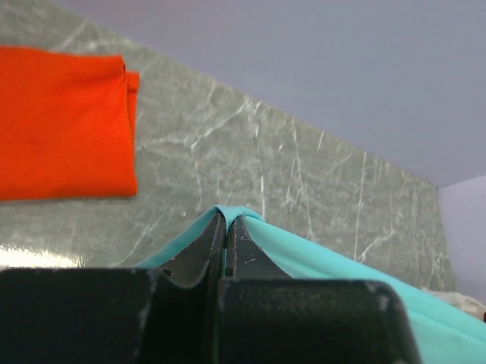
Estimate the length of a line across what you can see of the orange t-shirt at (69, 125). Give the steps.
Actual size ≈ 18.8 cm
Opposite edges: (69, 54), (69, 197)
Size in pixels = 197 - 54 = 143 px
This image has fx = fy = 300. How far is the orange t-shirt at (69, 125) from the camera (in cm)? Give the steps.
Distance from the camera = focal length · actual size / size in pixels = 300 · 18.8 / 143 = 39.4 cm
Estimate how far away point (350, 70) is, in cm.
52.7
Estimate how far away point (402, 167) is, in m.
0.823
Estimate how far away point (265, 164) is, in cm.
56.4
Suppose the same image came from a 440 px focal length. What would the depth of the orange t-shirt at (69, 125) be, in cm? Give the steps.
Distance from the camera = focal length · actual size / size in pixels = 440 · 18.8 / 143 = 57.8 cm
